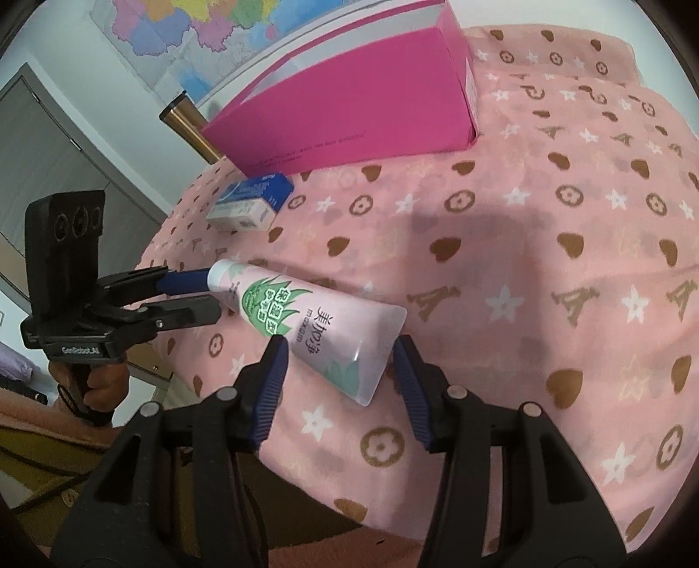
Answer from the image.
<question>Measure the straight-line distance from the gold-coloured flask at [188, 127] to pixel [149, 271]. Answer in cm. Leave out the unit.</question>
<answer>46.0</answer>
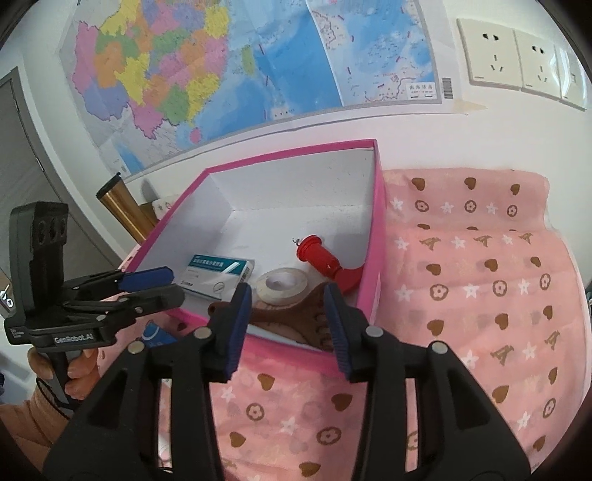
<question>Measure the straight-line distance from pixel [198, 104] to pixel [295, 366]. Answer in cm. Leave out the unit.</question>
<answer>40.9</answer>
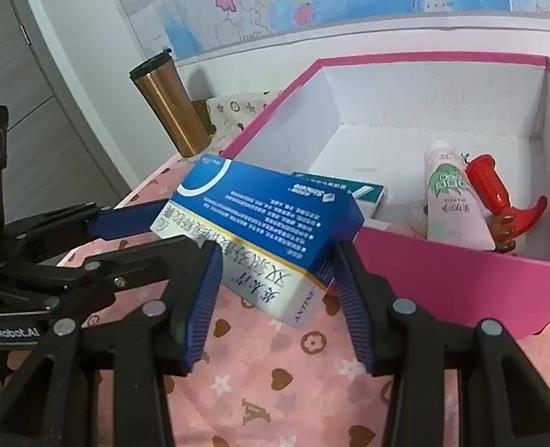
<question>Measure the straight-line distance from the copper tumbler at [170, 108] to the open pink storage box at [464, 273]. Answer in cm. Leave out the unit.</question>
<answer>50.3</answer>
